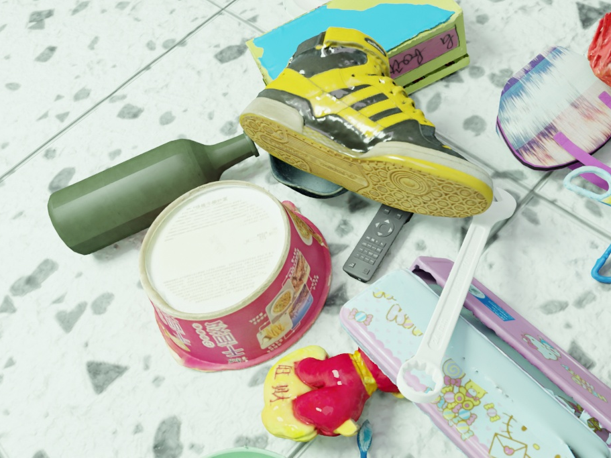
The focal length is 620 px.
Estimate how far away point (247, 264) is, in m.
0.526
